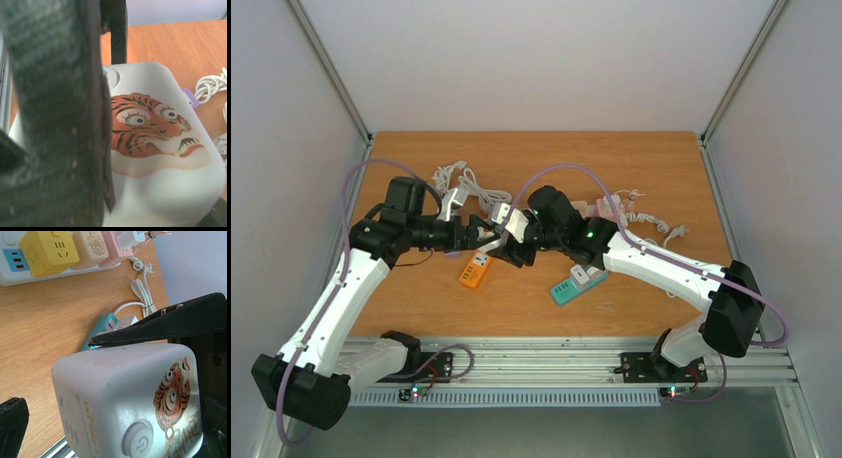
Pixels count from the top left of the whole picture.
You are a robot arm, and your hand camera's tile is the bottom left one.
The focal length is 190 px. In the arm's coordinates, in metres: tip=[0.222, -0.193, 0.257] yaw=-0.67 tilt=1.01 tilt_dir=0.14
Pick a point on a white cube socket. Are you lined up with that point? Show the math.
White cube socket: at (128, 406)
Where the gripper would land, going straight down: (113, 408)
Error right in the picture ≈ -0.020 m (measured parallel to the ground, though from here the point appears right of the landing spot)
Error up in the picture ≈ 0.004 m
Picture right, in the arm's axes = (cos(yaw), sin(yaw)) = (cos(-0.67), sin(-0.67)) = (0.784, -0.621)
Picture up, in the arm's axes = (-sin(yaw), cos(yaw)) = (0.621, 0.784)
Move = error right × picture right + error up × picture up = -0.020 × (0.784, -0.621) + 0.004 × (0.621, 0.784) = (-0.013, 0.016) m
New position = tip + move = (0.222, -0.193) + (-0.013, 0.016) = (0.209, -0.177) m
Length of the move = √((-0.013)² + 0.016²) = 0.021 m
Lined up (within 0.02 m)? 0.021 ≥ 0.02, so no
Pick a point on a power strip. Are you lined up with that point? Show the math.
Power strip: at (6, 275)
Where the gripper would land, going straight down: (113, 408)
Error right in the picture ≈ -0.004 m
Error up in the picture ≈ 0.166 m
Picture right, in the arm's axes = (cos(yaw), sin(yaw)) = (cos(-0.67), sin(-0.67)) = (0.784, -0.621)
Picture up, in the arm's axes = (-sin(yaw), cos(yaw)) = (0.621, 0.784)
Move = error right × picture right + error up × picture up = -0.004 × (0.784, -0.621) + 0.166 × (0.621, 0.784) = (0.100, 0.133) m
New position = tip + move = (0.222, -0.193) + (0.100, 0.133) = (0.322, -0.060) m
Length of the move = √(0.100² + 0.133²) = 0.166 m
Lined up (within 0.02 m)? 0.166 ≥ 0.02, so no
